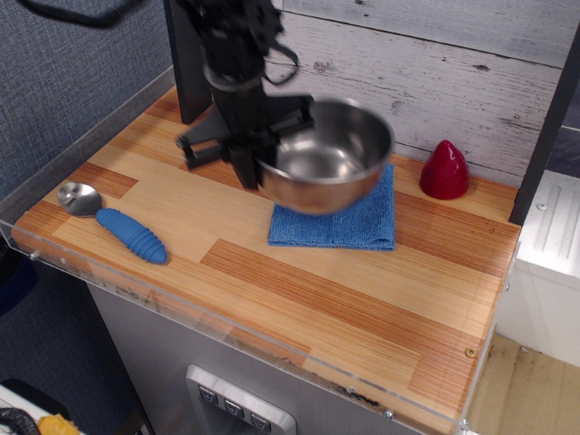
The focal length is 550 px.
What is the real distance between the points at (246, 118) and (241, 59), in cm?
5.1
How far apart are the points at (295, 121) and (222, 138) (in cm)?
6.2
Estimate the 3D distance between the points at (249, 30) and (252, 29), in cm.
1.3
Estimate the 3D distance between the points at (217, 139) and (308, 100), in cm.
7.4
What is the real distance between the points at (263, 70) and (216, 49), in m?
0.034
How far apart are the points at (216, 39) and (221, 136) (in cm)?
7.4
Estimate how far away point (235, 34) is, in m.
0.329
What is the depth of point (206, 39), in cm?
34.0
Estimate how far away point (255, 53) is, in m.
0.350
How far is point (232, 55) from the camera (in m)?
0.343
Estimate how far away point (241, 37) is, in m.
0.331
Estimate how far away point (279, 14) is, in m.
0.356
